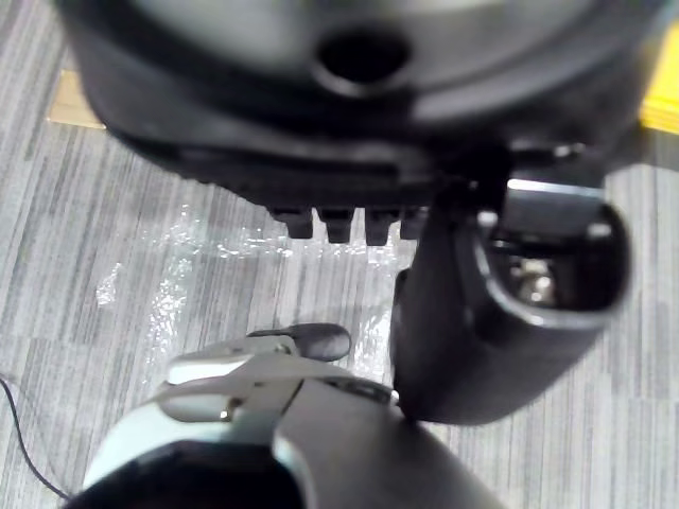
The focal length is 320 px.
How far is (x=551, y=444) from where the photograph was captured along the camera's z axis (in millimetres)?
617

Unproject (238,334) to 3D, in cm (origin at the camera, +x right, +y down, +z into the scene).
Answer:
(-22.0, 12.1, 59.8)

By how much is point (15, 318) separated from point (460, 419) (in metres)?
0.833

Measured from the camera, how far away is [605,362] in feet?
2.113

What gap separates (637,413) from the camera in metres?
0.648

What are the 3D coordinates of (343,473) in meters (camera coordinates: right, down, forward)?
(-0.002, 0.034, 0.053)

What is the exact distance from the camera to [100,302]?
1.942 ft

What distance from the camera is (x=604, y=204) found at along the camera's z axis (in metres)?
0.046

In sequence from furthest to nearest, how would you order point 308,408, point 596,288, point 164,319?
point 164,319, point 308,408, point 596,288

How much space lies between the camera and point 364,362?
612 millimetres

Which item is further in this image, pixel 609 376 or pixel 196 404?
pixel 609 376

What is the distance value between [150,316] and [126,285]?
0.074m

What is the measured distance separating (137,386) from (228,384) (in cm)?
66.2

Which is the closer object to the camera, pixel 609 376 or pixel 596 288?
pixel 596 288

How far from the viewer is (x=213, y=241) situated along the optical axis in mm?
616

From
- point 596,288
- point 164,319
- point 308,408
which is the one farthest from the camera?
point 164,319

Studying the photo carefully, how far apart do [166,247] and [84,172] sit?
0.227 m

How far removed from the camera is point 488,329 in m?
0.047

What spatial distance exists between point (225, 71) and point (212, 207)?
0.644m

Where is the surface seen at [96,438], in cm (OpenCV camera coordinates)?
(-47.0, 30.5, 56.9)

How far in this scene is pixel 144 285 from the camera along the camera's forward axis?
599mm

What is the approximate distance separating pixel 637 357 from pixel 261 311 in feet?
2.545

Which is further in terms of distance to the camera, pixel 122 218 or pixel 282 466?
pixel 122 218
